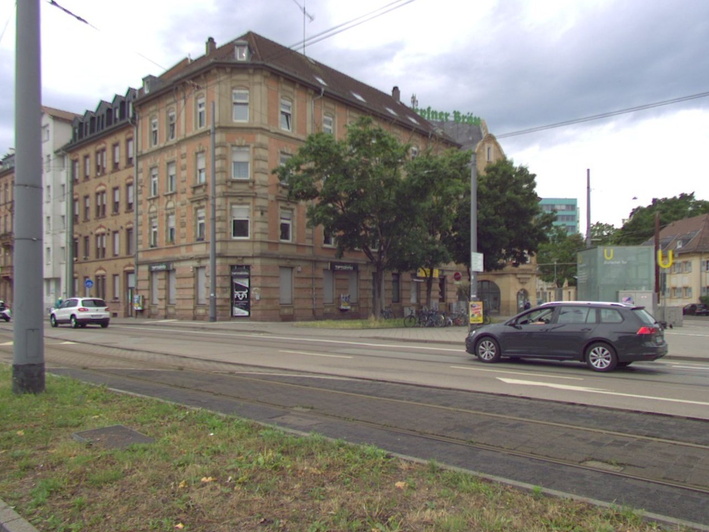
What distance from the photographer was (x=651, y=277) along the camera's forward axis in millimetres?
27423

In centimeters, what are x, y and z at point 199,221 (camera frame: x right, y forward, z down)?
(-1004, 3573, -276)

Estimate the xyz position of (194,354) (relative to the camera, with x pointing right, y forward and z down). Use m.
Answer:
(-4.45, 15.27, 2.40)

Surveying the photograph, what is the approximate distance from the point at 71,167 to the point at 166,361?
131ft

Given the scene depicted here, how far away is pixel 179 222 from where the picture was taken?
120 ft

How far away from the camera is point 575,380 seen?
1033 centimetres

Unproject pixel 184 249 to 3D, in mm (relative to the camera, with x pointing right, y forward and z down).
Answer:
(-11096, 36082, -998)

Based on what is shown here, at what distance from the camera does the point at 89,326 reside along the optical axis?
2911cm

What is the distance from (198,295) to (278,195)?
8.09 meters

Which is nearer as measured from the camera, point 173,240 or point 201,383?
point 201,383

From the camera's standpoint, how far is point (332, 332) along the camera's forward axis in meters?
26.0

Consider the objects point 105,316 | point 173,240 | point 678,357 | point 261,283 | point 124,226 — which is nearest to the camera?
point 678,357

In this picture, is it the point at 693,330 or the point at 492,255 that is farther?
the point at 492,255

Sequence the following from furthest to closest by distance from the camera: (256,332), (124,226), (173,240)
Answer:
1. (124,226)
2. (173,240)
3. (256,332)

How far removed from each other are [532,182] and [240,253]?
20.8m

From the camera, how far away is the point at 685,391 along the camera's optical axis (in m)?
8.86

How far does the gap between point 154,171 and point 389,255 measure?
18.2 meters

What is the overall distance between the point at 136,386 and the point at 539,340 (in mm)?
8435

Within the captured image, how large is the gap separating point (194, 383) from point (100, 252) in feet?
128

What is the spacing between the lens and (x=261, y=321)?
33.4 m

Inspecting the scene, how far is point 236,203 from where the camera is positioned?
33.7 metres

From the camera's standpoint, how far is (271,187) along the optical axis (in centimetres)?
3461
